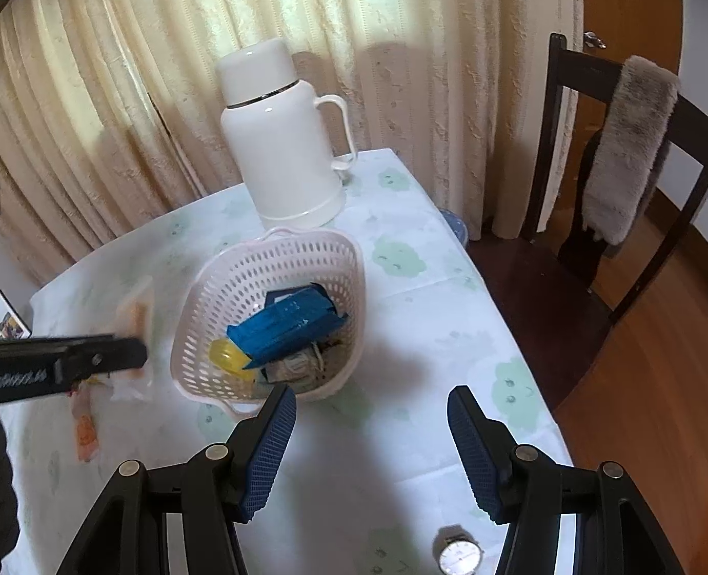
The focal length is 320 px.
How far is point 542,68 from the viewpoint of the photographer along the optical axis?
0.667 metres

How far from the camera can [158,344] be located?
1.111 feet

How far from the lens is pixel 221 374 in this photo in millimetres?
262

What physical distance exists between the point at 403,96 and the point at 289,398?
39.03 inches

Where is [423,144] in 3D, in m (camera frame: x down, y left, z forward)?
(-0.488, -0.227, 0.975)

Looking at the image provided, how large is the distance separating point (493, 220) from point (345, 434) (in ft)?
3.986

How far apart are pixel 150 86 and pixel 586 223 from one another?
3.860ft

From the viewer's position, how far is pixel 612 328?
54.9cm

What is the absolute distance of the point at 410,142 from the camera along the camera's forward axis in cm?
97.5

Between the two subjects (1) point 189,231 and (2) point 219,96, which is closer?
(1) point 189,231

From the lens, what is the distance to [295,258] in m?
0.308

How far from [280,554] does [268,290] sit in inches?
10.08

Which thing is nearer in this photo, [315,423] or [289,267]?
[315,423]

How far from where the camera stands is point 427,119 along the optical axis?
89.8 centimetres

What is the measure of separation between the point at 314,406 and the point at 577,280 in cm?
70.9

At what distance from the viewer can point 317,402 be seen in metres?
0.258

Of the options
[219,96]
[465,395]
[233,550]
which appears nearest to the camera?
[233,550]

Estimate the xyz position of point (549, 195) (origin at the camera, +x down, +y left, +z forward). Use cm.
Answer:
(-39.9, -80.5, 109.9)

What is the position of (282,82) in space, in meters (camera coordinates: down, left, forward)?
(-0.220, 0.078, 0.281)

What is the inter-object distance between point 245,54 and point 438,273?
0.315 m

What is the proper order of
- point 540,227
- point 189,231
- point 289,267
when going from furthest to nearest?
point 540,227
point 189,231
point 289,267

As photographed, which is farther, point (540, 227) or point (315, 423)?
point (540, 227)

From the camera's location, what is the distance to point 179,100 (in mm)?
619
